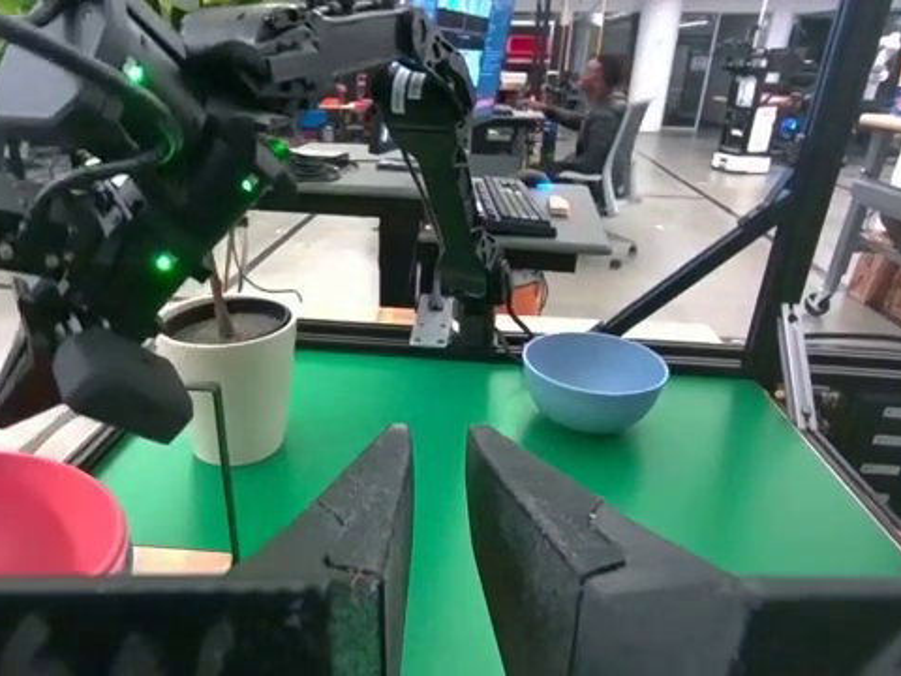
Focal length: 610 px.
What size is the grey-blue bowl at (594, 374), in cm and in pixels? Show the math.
True span ≈ 14.5 cm
Edges: (526, 383), (665, 383)
Span in the image = 665 - 526 = 139 px
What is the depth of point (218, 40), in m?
0.303
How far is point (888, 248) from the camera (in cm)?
308.1
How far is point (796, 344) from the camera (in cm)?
71.6
